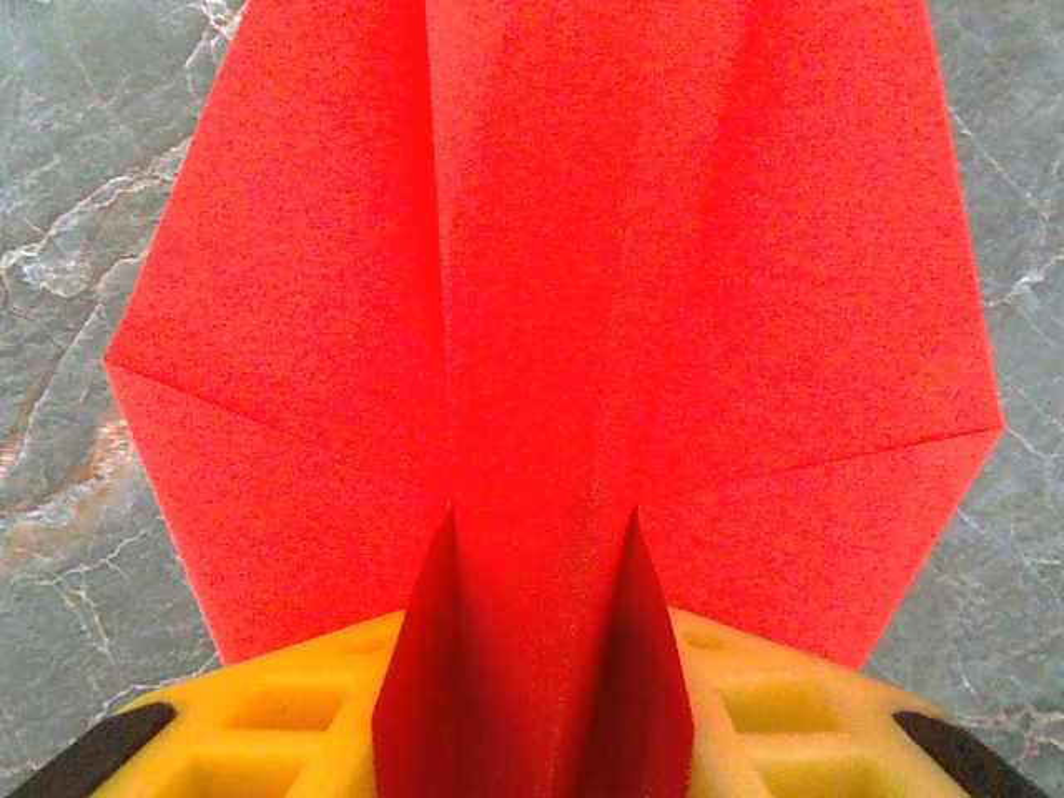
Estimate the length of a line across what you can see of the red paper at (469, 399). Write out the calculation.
Physical span ~ 13.1 cm
Opposite edges: (120, 399), (995, 399)
Span in pixels = 995 - 120 = 875 px
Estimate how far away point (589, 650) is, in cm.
8.5
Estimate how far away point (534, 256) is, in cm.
8.5
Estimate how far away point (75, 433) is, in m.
0.10
